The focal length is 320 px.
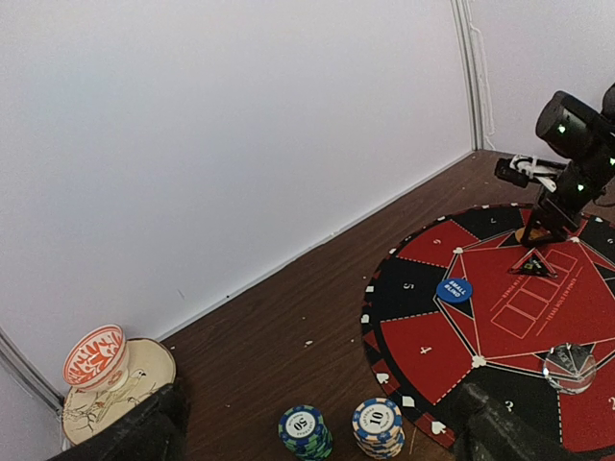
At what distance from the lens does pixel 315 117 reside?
1.780ft

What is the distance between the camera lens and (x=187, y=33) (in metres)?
0.377

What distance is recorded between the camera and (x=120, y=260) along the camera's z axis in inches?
16.53

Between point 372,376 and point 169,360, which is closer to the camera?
point 372,376

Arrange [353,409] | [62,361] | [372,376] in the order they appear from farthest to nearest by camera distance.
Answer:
[62,361] > [372,376] > [353,409]

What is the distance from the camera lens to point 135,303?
17.63 inches

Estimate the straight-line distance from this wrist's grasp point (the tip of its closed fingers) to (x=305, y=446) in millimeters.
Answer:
184

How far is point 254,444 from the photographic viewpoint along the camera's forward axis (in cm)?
28.3

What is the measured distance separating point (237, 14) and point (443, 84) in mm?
544

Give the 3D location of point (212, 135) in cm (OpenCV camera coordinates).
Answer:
(-15.5, -15.6, 45.1)

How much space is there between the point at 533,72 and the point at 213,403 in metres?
0.959

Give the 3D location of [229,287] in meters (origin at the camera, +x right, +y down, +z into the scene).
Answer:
(-0.150, 0.081, 0.537)

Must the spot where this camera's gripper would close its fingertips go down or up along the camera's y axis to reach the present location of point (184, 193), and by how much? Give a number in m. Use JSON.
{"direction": "up", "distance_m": 0.122}

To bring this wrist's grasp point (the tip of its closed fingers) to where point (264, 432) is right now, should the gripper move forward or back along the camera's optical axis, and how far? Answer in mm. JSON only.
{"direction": "forward", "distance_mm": 200}

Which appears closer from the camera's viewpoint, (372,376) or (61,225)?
(372,376)

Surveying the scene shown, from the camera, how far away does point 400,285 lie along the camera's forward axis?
43.7 cm

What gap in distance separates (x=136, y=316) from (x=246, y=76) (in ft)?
1.365

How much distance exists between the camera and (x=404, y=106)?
0.659 metres

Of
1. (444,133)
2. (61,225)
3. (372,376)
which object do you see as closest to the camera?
(372,376)

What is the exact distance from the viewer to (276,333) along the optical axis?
420 millimetres

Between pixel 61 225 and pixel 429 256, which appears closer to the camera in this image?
pixel 61 225

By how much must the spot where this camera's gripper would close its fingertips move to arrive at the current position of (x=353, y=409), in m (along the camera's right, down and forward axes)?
(0.036, 0.118, 0.202)

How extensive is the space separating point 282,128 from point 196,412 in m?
0.440

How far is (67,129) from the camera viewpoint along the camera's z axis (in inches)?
12.81

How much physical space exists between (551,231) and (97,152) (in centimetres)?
62.8

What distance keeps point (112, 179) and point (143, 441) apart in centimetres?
42.0

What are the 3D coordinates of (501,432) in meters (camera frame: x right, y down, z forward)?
(0.046, 0.048, 0.062)
